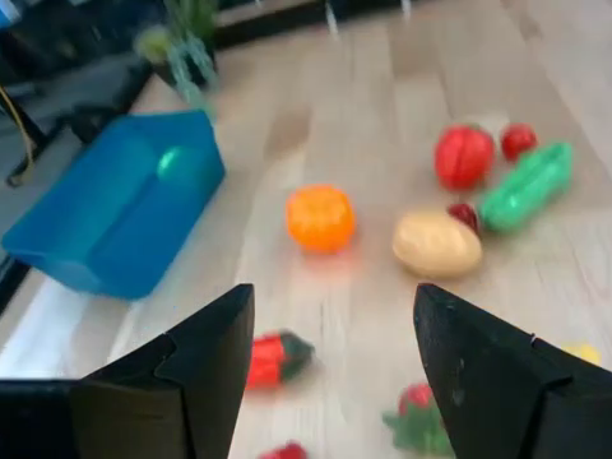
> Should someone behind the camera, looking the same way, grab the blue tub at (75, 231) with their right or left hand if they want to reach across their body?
Right.
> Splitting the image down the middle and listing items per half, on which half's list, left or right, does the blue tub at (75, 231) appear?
Left.
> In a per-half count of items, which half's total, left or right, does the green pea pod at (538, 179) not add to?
Left.
